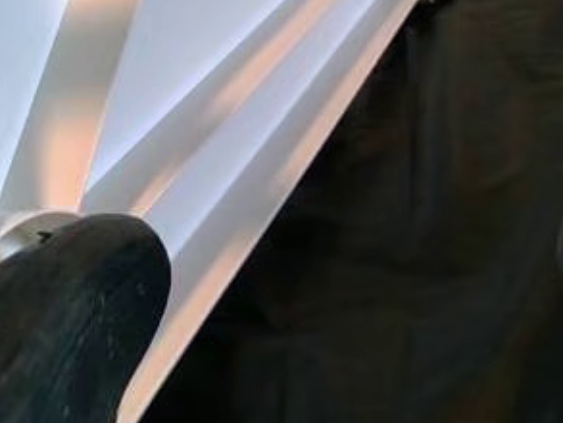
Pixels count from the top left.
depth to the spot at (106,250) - 0.084 metres
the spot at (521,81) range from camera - 0.423 metres
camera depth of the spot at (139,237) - 0.092 metres
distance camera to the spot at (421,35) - 0.515 metres
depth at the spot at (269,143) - 0.398 metres
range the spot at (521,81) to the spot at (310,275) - 0.179 metres
